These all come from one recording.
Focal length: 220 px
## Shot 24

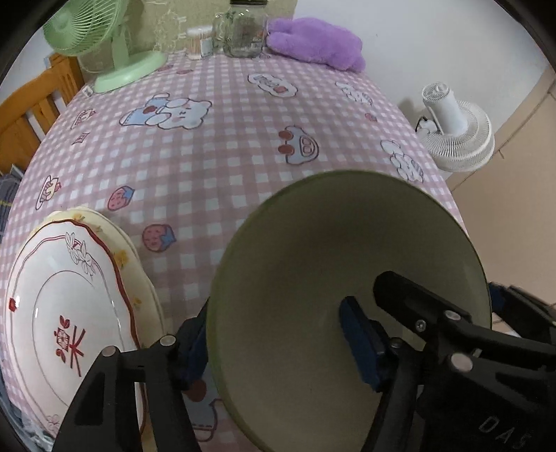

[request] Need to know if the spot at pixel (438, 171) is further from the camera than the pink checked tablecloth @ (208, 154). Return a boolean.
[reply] true
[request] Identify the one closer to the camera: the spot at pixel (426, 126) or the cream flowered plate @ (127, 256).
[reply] the cream flowered plate @ (127, 256)
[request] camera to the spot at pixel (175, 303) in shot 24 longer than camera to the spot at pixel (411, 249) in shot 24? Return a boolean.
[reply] true
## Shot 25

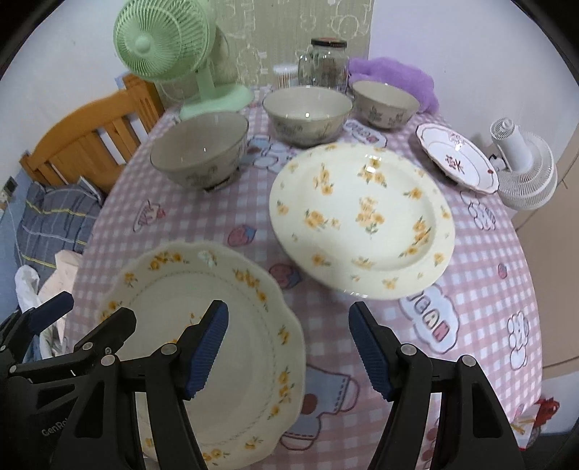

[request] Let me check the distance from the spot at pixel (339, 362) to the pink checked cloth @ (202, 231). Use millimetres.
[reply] ~202 millimetres
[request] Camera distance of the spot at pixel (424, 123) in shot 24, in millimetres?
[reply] ~484 millimetres
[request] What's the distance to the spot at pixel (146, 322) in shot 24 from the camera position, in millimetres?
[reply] ~93 millimetres
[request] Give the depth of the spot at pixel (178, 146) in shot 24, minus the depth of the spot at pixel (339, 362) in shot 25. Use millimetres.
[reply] 32 millimetres
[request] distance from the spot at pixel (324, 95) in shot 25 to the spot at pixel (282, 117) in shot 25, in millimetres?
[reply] ~116 millimetres
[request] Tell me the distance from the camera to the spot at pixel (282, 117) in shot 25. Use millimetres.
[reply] ~241 millimetres
